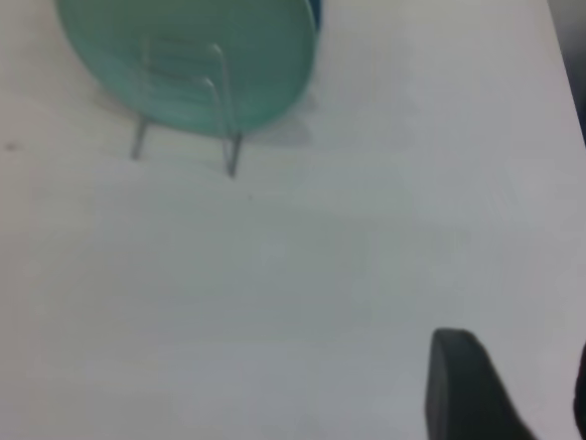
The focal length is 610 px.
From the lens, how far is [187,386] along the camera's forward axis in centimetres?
42.7

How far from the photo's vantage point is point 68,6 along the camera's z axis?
47.6 centimetres

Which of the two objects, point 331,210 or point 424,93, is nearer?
point 331,210

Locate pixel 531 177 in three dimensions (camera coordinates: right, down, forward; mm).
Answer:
(214, -38, 559)

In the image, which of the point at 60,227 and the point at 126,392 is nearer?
the point at 126,392

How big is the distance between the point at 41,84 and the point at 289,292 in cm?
30.3

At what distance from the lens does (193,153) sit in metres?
0.54

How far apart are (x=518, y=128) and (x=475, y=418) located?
54.4 cm

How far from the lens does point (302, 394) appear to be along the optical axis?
0.43 metres

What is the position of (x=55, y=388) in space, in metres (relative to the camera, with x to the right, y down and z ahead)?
(-0.162, 0.115, 0.418)

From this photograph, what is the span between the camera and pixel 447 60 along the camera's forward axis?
0.63 meters

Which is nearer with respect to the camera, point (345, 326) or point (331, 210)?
point (345, 326)

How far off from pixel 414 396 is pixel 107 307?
23.2cm

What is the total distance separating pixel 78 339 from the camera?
1.434 ft

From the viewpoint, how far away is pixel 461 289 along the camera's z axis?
490 mm

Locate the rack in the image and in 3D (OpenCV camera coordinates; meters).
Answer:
(229,105), at (-0.055, -0.099, 0.526)

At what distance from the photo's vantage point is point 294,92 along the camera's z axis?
19.52 inches

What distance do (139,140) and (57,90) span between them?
9.6 centimetres
